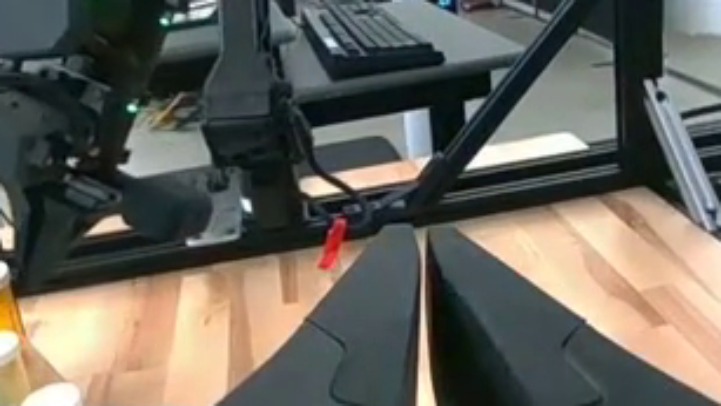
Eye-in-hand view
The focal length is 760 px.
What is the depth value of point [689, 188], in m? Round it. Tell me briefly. About 0.67 m.
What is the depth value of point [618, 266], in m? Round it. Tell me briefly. About 0.61 m.
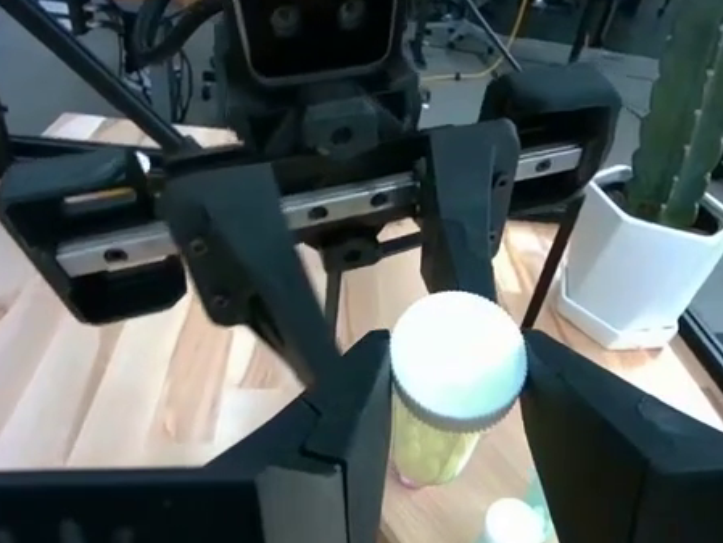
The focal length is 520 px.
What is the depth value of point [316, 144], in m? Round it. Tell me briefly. About 0.16 m.
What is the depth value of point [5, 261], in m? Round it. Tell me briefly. About 0.49 m.
